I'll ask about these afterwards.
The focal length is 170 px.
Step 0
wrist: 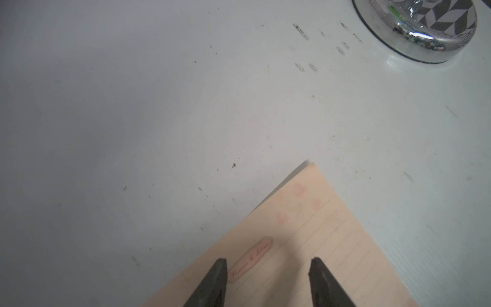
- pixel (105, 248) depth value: 9 centimeters
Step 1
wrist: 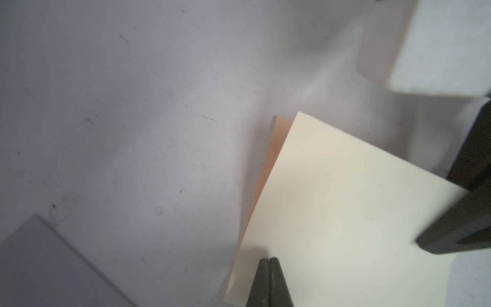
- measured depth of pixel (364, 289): 10 centimeters
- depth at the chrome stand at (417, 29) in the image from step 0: 18 centimeters
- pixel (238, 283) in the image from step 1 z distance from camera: 9 centimeters
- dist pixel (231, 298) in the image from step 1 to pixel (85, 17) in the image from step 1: 17 centimeters
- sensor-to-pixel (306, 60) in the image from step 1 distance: 11 centimeters
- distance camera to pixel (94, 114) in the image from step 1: 9 centimeters
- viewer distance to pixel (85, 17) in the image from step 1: 10 centimeters
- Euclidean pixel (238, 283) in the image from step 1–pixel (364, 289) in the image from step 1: 7 centimeters
